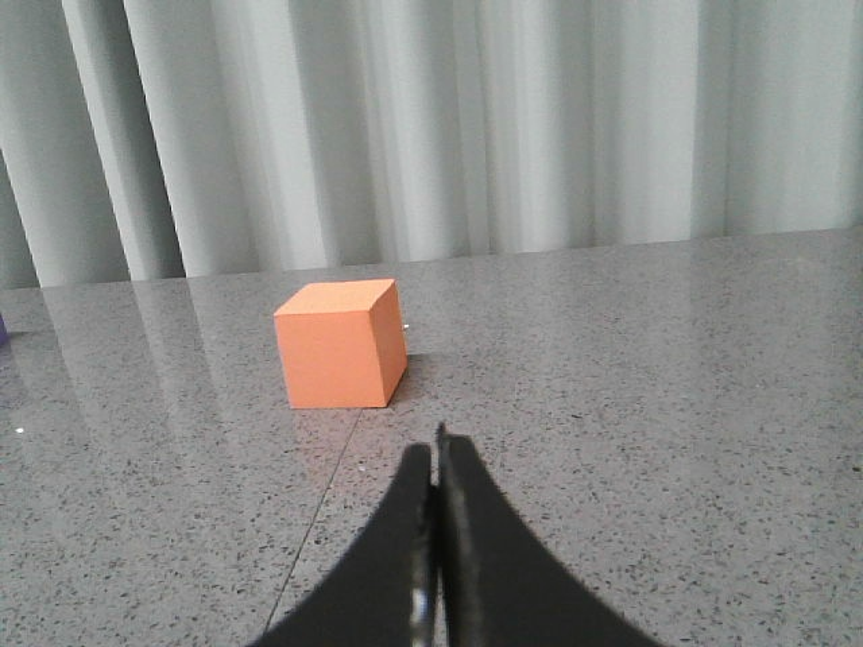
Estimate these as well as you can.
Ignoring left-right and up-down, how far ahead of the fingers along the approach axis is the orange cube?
It's 25.5cm.
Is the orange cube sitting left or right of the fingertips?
Easy: left.
